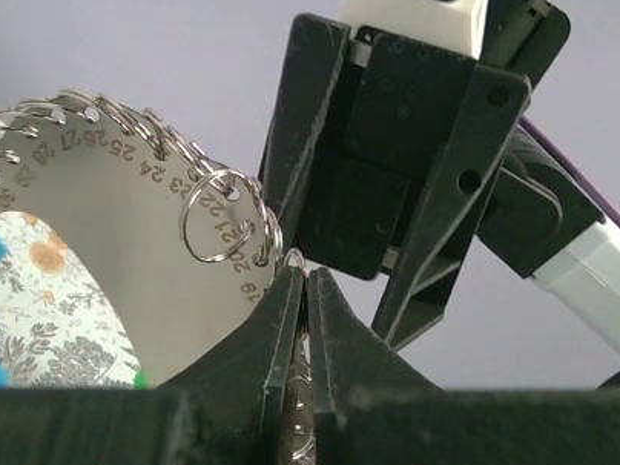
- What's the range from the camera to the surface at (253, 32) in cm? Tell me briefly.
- 71.7 cm or so.
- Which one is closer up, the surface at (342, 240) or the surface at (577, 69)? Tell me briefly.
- Looks like the surface at (342, 240).
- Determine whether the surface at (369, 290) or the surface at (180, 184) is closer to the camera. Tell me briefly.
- The surface at (180, 184), I think.
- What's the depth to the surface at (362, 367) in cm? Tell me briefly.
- Depth: 8.6 cm.
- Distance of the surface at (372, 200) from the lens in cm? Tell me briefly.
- Roughly 24.5 cm from the viewpoint.
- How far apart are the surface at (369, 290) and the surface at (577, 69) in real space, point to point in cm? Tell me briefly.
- About 36.8 cm, straight-line.
